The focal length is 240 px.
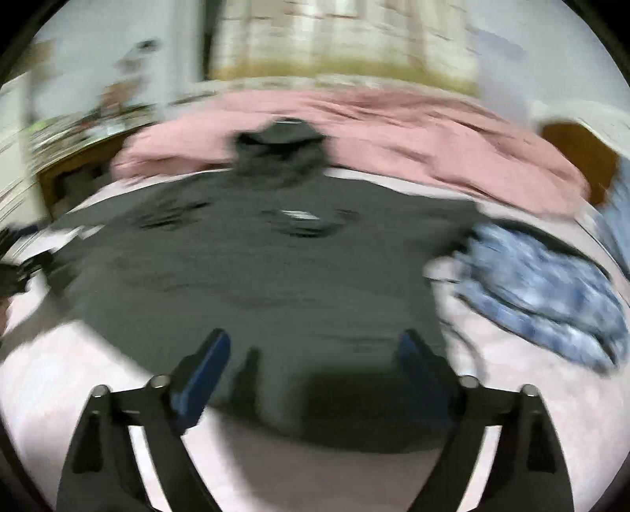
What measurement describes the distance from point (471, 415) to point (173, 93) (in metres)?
1.87

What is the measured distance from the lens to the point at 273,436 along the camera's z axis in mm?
125

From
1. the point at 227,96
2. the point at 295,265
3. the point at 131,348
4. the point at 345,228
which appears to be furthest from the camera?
the point at 227,96

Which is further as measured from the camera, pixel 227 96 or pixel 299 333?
pixel 227 96

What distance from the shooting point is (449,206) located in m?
0.35

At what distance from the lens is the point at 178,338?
0.18m

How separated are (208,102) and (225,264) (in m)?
1.41

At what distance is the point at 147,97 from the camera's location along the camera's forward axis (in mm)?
1090

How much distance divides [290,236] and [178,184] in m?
0.38

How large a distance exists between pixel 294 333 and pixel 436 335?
120mm

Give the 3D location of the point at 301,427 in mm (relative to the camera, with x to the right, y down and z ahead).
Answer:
(-8, 102, 128)

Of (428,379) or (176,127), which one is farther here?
(176,127)

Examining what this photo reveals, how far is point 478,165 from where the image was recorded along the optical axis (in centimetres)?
47.7

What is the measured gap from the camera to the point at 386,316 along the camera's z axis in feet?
0.67

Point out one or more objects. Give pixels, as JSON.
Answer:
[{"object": "wooden headboard", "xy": [575, 154]}, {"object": "folded blue patterned cloth", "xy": [551, 291]}]

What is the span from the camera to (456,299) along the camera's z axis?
0.749 feet

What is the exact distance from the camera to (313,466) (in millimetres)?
109

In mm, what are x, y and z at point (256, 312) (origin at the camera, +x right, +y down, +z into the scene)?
(-53, 43, 215)
